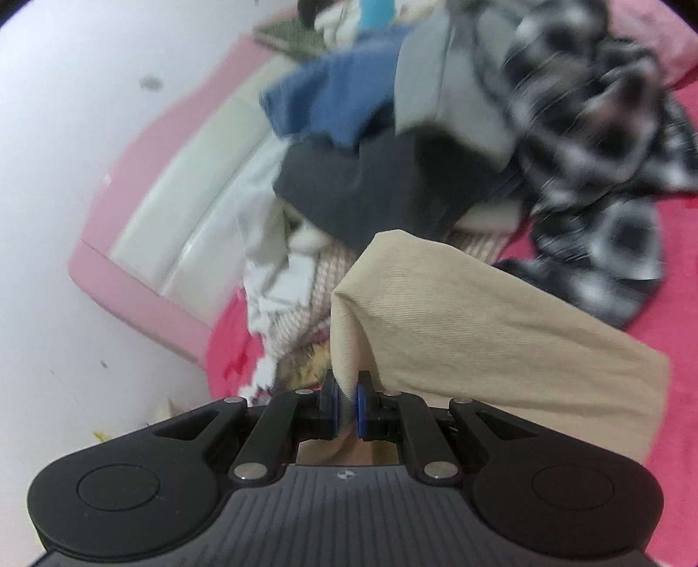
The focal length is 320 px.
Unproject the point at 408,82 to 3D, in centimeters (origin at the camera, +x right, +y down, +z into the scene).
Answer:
(5.6, -19.7, 24.6)

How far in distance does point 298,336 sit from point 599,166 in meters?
0.450

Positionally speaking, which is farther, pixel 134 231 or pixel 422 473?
pixel 134 231

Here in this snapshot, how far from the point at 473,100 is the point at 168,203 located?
0.856 meters

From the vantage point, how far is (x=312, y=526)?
4.4cm

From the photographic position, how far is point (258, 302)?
1.930ft

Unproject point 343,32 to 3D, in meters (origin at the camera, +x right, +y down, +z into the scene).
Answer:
(-0.009, -0.758, 0.696)

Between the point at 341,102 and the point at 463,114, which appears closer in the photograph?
the point at 463,114

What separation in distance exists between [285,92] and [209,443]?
48.4cm

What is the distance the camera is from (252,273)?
1.906 feet

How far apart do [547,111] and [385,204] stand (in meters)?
0.184

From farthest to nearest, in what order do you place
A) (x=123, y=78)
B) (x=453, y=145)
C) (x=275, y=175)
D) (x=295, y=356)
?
(x=123, y=78) → (x=295, y=356) → (x=275, y=175) → (x=453, y=145)

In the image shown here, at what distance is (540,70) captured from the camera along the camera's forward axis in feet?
0.608

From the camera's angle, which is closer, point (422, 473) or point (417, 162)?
point (422, 473)

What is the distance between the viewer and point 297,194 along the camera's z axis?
36.6cm

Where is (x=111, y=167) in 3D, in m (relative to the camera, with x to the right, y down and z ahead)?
(-0.713, -0.400, 0.743)

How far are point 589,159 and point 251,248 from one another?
468 mm

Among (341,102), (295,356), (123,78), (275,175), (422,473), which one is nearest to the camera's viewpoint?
(422,473)

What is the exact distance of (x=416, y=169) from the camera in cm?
29.2

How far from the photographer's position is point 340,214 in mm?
343

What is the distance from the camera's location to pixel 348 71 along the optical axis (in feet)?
1.036

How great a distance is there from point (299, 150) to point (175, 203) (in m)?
0.638

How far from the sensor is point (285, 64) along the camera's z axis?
0.936 meters
